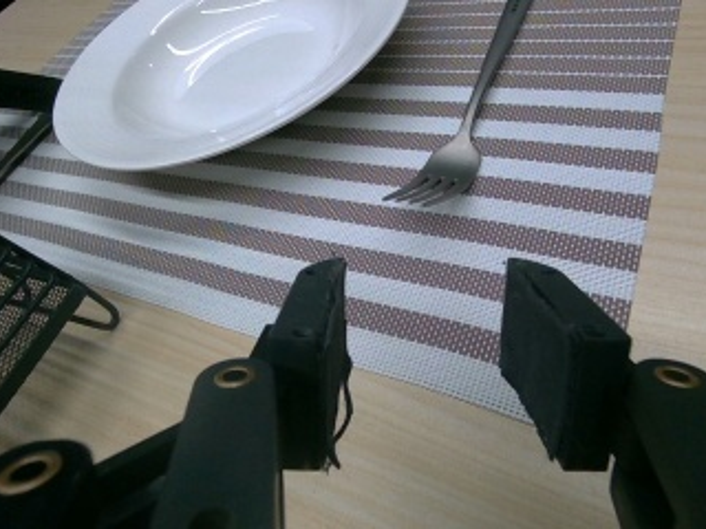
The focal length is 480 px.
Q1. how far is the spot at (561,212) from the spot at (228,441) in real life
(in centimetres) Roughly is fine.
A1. 16

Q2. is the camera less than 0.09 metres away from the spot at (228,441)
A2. yes

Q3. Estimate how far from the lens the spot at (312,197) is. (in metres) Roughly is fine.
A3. 0.22

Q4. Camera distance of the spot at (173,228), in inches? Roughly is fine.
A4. 10

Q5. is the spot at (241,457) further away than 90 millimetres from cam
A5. no

